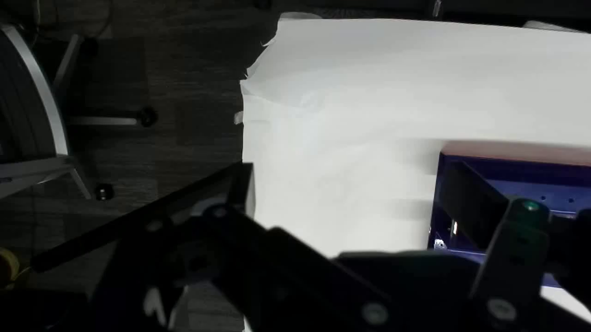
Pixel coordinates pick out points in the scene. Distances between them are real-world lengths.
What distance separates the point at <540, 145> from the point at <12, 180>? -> 136.5 centimeters
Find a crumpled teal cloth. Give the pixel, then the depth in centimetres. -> not in the image
